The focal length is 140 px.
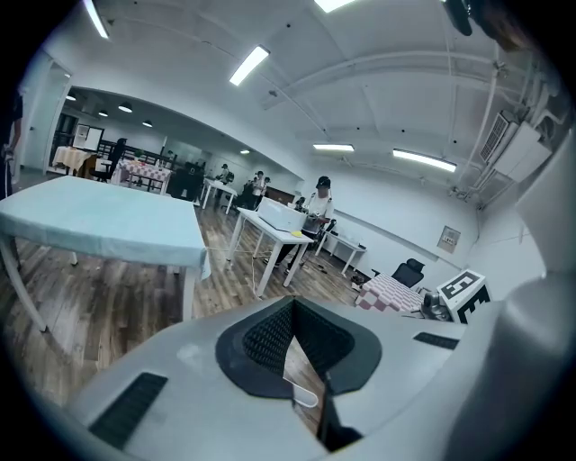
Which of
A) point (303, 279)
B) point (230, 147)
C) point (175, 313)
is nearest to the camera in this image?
point (175, 313)

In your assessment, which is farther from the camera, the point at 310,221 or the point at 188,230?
the point at 310,221

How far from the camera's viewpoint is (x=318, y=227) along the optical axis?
197.3cm

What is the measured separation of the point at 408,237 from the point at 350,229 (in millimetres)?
1604

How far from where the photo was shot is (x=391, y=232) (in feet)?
10.10

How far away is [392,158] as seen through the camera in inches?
107.63

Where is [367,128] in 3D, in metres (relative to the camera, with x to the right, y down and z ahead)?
(1.800, -2.391, 2.514)

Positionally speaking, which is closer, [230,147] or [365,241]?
[365,241]

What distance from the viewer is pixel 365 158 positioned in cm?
340.3

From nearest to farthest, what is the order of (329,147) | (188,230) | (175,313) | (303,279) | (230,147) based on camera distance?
1. (188,230)
2. (175,313)
3. (303,279)
4. (329,147)
5. (230,147)

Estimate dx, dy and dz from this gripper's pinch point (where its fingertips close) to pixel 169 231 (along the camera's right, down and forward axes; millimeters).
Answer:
(-562, -44, 390)

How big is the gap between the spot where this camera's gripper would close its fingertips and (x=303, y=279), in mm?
2197

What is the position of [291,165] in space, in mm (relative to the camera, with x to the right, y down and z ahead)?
(2, -2311, 4601)

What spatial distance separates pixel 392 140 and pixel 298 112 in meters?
2.42

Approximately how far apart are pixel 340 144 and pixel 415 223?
268.8cm

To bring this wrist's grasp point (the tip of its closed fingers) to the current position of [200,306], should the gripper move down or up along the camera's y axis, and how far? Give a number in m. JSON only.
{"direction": "down", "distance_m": 0.601}

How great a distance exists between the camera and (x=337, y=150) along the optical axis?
3889 mm

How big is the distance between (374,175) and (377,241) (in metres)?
1.96

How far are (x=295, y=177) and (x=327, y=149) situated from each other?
185.0 centimetres

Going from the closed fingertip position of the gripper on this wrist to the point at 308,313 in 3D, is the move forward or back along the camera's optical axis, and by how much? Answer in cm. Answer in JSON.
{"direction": "back", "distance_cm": 2.0}

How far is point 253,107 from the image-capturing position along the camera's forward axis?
2913 millimetres

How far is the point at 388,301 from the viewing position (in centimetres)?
77.1

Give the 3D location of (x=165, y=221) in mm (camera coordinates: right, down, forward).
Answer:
(-650, -45, 555)

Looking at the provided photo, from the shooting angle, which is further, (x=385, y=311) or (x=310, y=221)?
(x=310, y=221)

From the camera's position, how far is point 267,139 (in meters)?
3.65

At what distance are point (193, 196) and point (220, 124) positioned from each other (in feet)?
6.67

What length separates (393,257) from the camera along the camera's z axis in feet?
9.81
